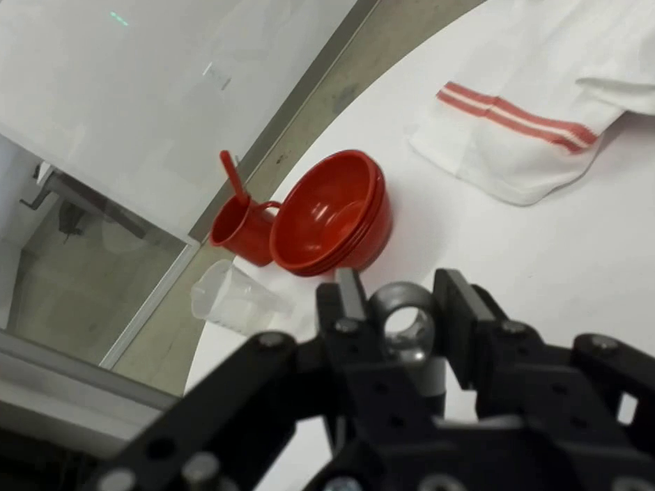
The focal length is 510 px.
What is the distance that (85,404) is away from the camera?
3.127ft

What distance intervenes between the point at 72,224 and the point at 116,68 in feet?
2.78

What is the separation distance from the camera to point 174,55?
8.030ft

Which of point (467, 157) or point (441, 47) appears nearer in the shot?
point (467, 157)

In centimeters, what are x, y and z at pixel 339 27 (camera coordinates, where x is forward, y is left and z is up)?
(283.6, -6.5, 120.9)

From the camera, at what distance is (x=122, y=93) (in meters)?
2.39

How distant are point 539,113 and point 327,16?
8.514 ft

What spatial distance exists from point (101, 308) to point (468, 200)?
2802 mm

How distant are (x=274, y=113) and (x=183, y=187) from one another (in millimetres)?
652

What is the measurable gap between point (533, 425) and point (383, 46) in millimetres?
2708

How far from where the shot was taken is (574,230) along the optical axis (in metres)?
0.44

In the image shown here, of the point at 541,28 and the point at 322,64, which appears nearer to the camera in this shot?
the point at 541,28

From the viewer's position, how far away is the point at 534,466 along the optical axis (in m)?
0.09

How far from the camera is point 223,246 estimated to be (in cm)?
72.5

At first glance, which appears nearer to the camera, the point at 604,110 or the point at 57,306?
the point at 604,110

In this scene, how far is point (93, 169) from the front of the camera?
8.101 feet

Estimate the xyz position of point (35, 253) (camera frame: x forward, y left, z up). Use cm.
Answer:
(257.5, 151.3, -4.3)

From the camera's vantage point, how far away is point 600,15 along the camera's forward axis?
0.46 meters

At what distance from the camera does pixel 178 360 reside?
8.037ft

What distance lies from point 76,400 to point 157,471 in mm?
1003

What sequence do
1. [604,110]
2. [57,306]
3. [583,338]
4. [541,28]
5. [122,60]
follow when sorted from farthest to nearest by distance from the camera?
[57,306]
[122,60]
[541,28]
[604,110]
[583,338]

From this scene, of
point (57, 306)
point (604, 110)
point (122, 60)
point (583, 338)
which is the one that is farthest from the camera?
point (57, 306)

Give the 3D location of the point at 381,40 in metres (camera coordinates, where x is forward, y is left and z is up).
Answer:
(2.644, -0.275, 1.058)
